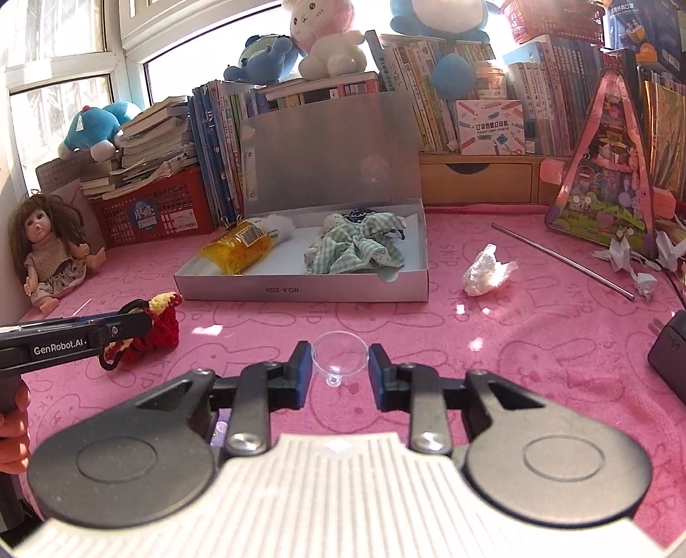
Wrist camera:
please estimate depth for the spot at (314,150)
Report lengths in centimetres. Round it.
roughly 51 centimetres
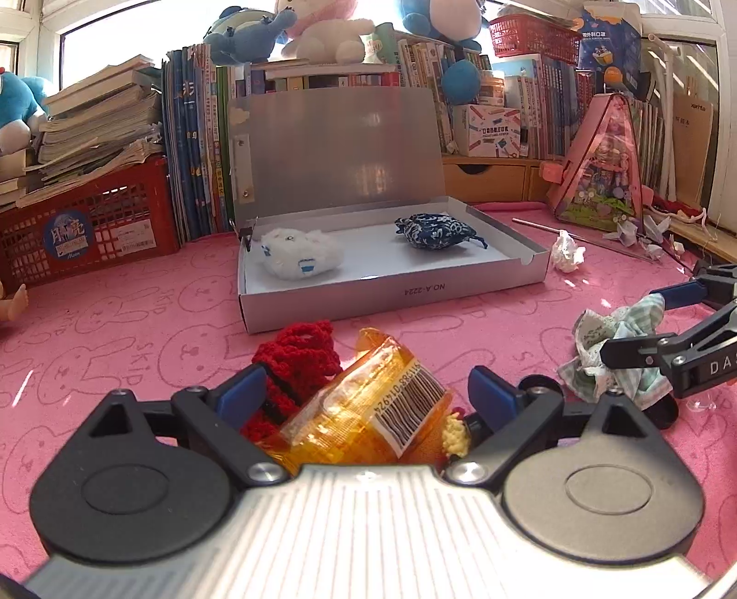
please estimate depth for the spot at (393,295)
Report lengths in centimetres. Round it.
roughly 28 centimetres
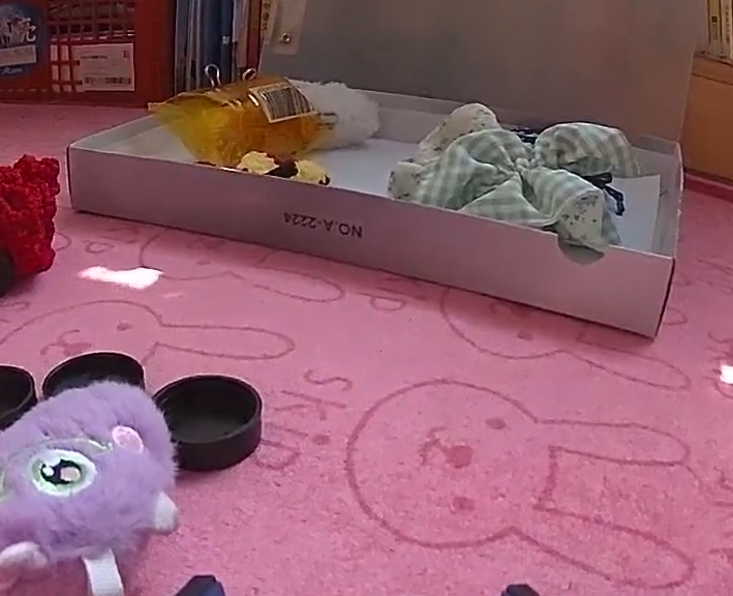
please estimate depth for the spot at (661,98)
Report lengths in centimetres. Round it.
roughly 48 centimetres
